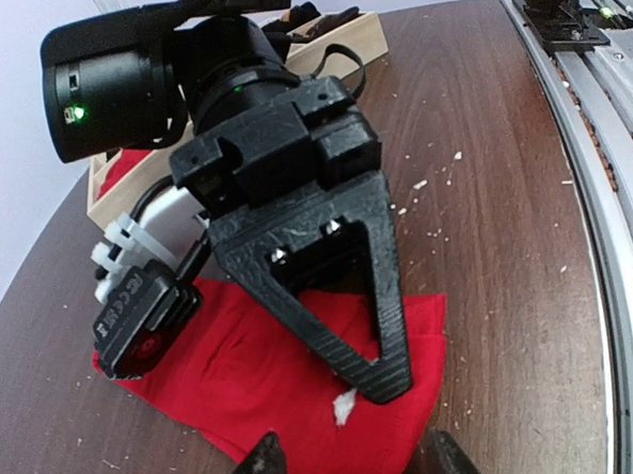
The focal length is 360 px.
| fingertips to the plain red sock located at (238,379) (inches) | 3.2 |
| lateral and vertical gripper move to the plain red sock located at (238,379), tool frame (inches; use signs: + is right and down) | [-2.1, 1.0] |
